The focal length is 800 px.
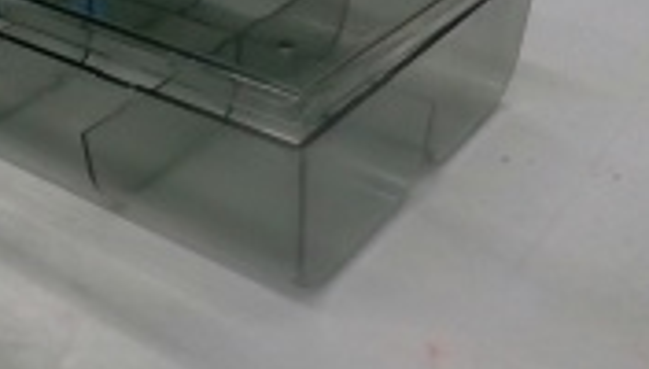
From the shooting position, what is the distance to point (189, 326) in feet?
0.573

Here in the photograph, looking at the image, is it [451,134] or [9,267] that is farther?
[451,134]

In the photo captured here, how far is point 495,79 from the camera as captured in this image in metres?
0.241

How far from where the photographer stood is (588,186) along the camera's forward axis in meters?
0.223

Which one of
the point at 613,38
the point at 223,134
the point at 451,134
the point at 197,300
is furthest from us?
the point at 613,38

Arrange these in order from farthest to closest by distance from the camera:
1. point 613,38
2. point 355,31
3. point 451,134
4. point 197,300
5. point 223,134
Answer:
1. point 613,38
2. point 355,31
3. point 451,134
4. point 197,300
5. point 223,134

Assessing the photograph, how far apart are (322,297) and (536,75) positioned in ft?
0.424

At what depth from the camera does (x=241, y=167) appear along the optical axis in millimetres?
164

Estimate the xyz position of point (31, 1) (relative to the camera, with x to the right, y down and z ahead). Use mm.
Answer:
(-65, -40, 180)

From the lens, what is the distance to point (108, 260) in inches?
7.55

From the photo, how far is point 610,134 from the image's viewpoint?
0.806 ft

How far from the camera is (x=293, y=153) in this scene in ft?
0.504

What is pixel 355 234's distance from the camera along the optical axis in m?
0.191

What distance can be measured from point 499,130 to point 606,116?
0.036 meters

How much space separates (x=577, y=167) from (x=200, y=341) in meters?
0.121

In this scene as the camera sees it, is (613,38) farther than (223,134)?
Yes

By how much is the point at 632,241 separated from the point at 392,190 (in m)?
0.062

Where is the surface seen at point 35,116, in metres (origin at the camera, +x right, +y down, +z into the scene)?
(-0.072, -0.017, 0.200)

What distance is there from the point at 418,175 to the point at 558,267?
0.145ft

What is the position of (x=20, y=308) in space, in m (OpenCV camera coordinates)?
(-0.069, 0.028, 0.178)

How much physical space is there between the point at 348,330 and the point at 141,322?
4.6cm

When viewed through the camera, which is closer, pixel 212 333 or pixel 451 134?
pixel 212 333

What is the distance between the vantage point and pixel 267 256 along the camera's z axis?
177mm
